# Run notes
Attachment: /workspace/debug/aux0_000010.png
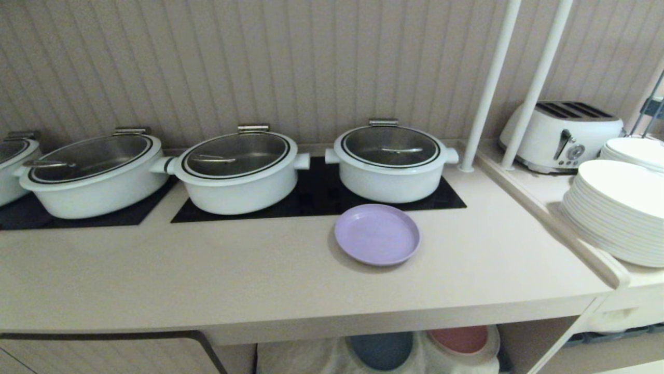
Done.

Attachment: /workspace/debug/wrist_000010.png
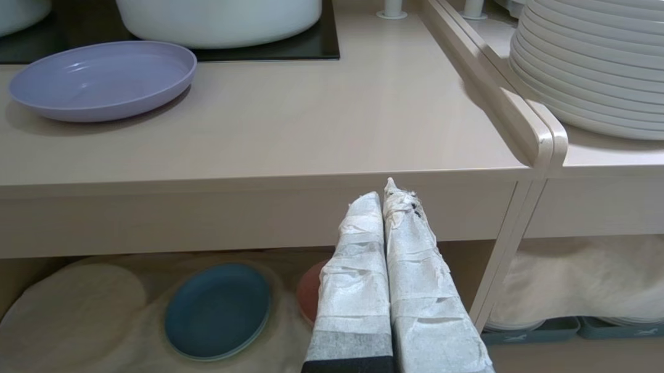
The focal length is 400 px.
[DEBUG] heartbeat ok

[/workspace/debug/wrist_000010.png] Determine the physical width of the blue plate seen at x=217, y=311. 7.6 inches
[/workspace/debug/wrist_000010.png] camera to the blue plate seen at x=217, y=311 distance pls 28.2 inches
